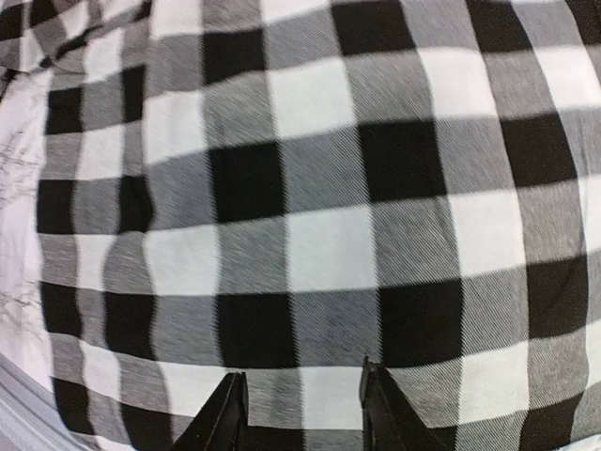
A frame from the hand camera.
- How far are the tips of the gripper jaws from the cloth at [291, 190] (mm)? No need to be exact. Digits only.
= 91
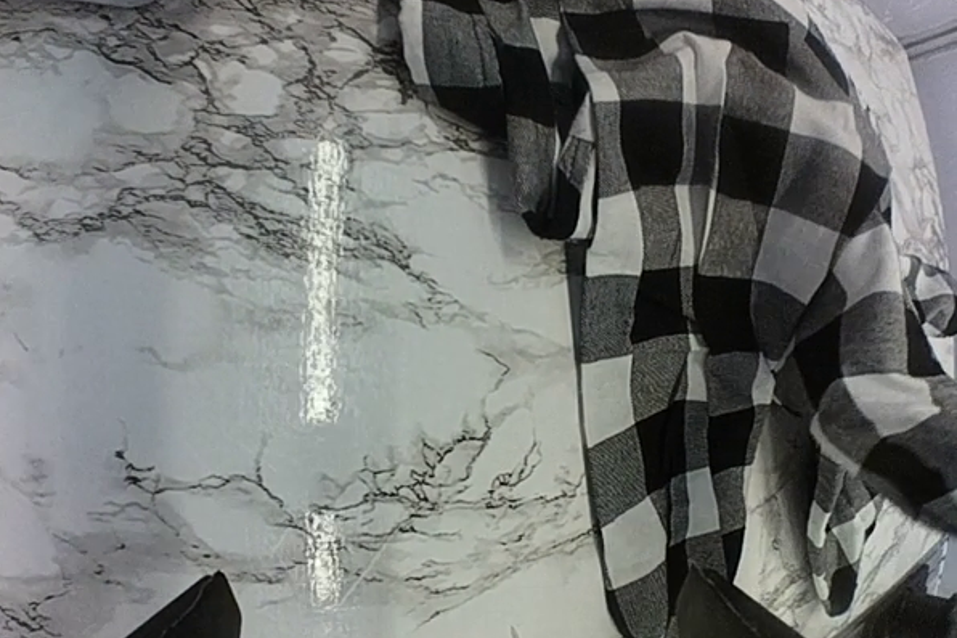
- How far are the tips of the gripper jaws from the cloth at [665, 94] (mm)? No need to be exact. Digits only.
= 216
